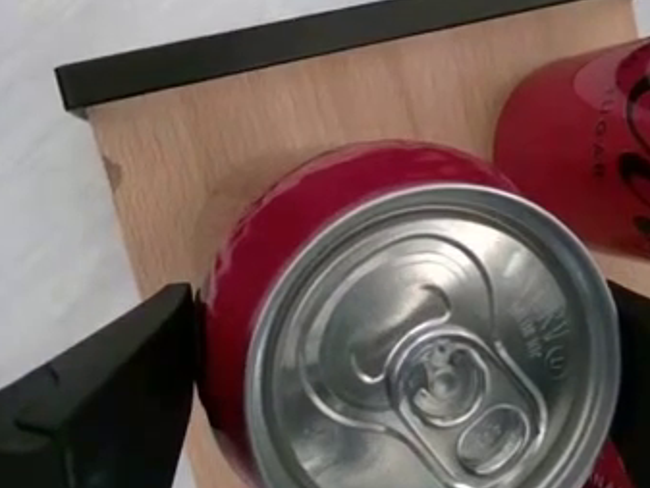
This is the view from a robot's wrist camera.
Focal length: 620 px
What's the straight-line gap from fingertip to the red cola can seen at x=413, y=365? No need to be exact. 27 millimetres
